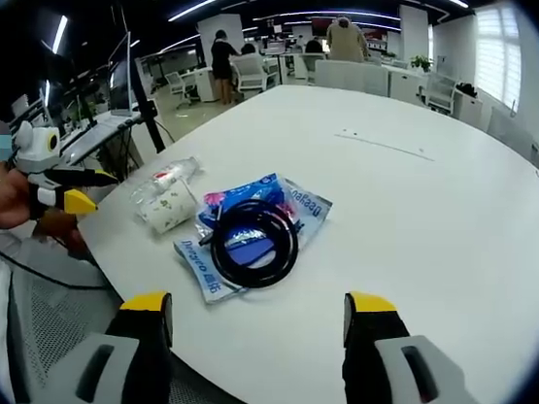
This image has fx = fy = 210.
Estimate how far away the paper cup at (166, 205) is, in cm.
32.1
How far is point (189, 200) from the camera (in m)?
0.308
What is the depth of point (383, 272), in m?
0.213
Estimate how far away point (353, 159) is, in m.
0.399
